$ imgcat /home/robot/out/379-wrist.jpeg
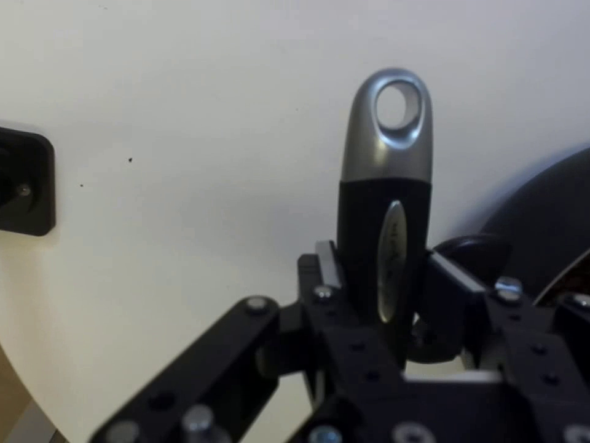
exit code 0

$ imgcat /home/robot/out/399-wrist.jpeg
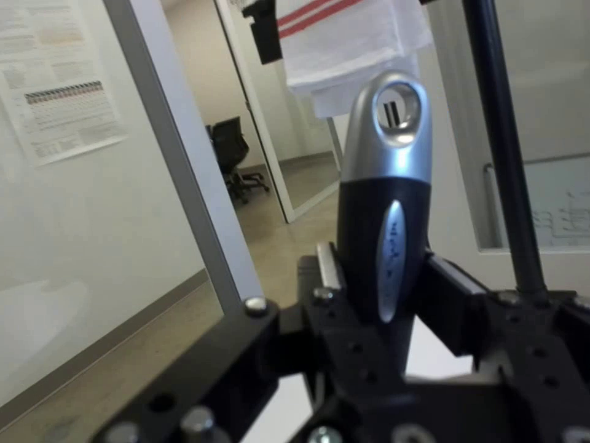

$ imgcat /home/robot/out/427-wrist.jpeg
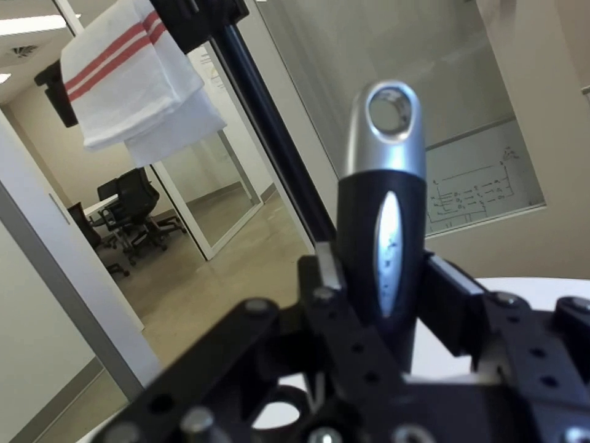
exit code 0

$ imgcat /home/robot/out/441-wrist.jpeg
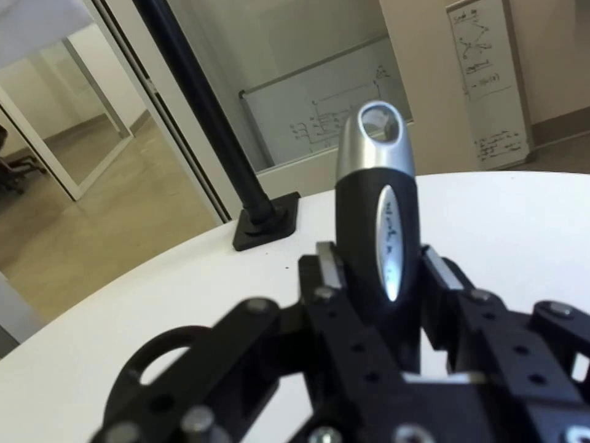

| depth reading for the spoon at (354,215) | 13.9 cm |
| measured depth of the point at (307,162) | 171.8 cm |
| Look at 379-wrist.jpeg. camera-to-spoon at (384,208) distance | 14.3 cm |
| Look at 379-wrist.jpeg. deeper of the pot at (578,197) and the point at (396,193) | the pot at (578,197) |
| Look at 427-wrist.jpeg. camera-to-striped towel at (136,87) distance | 50.0 cm |
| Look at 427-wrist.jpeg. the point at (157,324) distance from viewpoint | 292.5 cm |
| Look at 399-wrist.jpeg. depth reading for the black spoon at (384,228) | 13.8 cm |
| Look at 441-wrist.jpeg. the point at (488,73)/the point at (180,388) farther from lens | the point at (488,73) |
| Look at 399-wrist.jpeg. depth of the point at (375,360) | 9.4 cm |
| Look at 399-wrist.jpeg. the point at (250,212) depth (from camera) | 456.4 cm |
